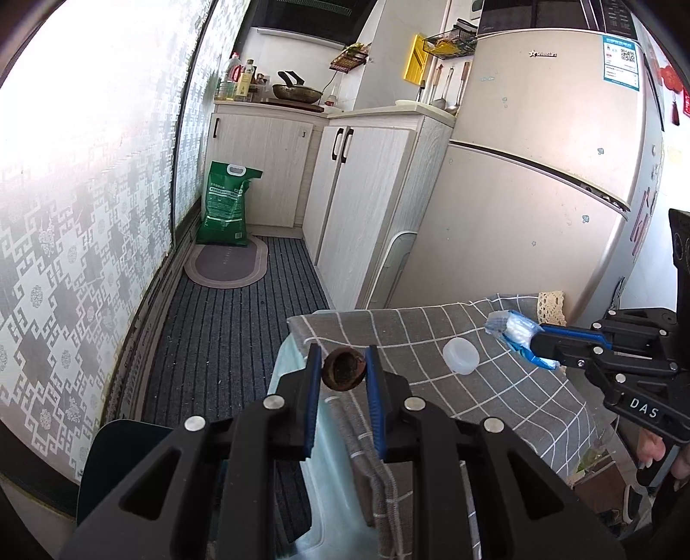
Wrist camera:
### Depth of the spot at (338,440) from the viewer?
Somewhere near 6.3 inches.

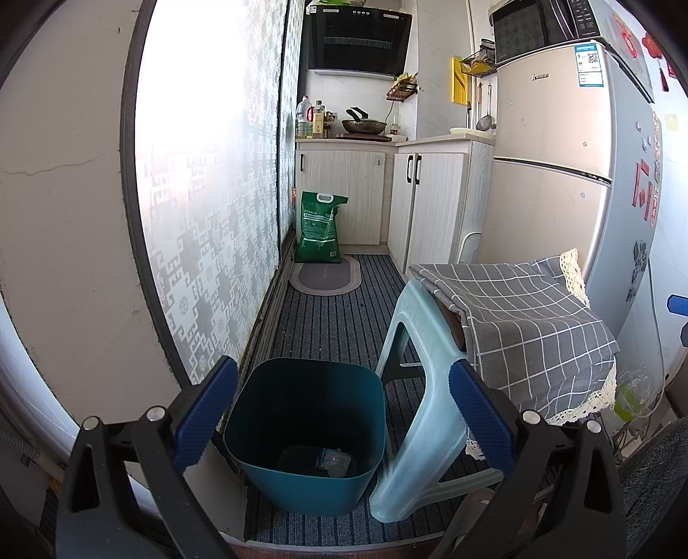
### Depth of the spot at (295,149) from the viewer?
Somewhere near 54.4 inches.

